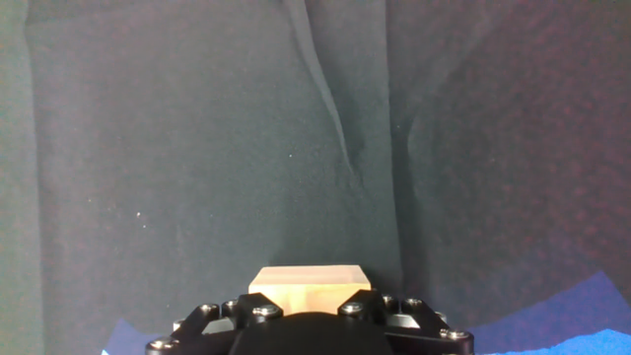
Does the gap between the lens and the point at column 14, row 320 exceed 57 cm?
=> no
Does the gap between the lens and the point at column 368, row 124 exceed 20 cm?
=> yes
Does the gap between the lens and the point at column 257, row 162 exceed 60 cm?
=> no
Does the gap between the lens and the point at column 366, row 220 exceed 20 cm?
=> yes
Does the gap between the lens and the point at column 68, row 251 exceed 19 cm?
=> yes
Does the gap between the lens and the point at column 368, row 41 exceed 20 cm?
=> yes
